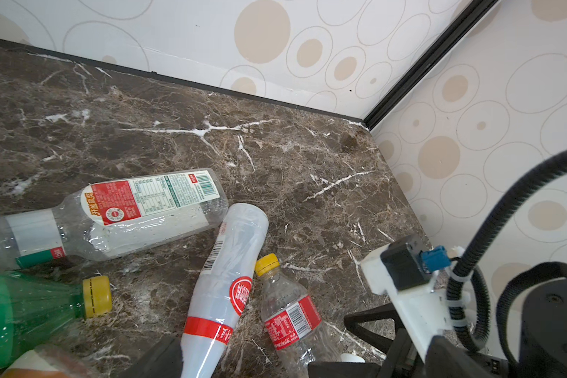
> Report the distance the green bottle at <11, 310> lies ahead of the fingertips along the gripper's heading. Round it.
approximately 6 cm
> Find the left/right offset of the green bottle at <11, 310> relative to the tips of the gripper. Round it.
left: 20 cm
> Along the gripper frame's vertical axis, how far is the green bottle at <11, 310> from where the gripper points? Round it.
down: 4 cm
